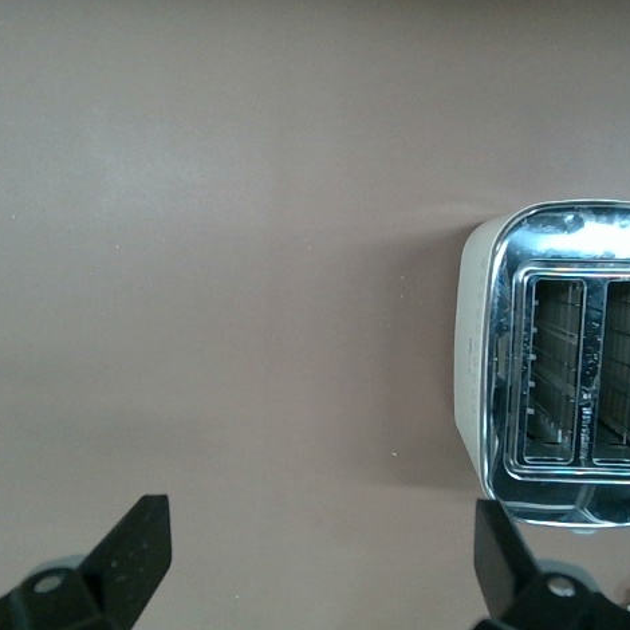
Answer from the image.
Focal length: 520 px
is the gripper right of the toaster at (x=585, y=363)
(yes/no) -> no
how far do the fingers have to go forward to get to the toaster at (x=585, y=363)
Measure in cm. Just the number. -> 23.3
